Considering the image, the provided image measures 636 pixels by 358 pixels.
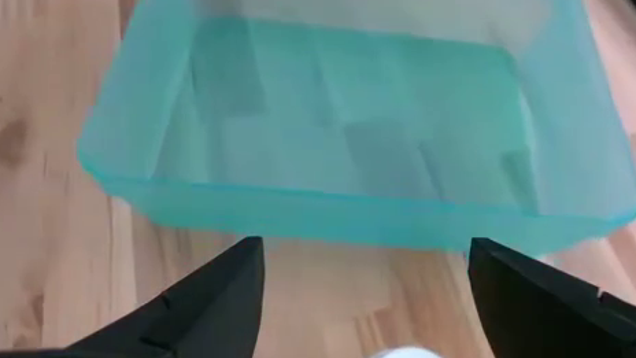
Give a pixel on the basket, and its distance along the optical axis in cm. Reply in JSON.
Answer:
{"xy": [351, 122], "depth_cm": 28.5}

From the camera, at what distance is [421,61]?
315 millimetres

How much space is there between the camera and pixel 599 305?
0.227ft

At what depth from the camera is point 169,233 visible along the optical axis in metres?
0.243

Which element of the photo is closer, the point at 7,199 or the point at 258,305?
the point at 258,305

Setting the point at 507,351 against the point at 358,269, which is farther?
the point at 358,269

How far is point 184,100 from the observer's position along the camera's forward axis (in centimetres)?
28.5

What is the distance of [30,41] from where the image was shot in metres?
0.301

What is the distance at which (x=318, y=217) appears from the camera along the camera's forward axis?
0.213 meters

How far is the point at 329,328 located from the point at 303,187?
8.0cm

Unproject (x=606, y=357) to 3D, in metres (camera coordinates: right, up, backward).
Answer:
(0.040, -0.025, -0.061)

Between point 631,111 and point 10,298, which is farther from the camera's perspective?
point 631,111

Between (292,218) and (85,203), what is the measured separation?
0.392 feet

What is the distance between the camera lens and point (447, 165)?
0.900ft

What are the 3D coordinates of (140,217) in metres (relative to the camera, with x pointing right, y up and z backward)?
(-0.096, -0.021, -0.246)

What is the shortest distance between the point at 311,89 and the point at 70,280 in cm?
17.7

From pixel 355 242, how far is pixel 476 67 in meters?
0.162

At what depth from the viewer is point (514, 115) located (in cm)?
29.7
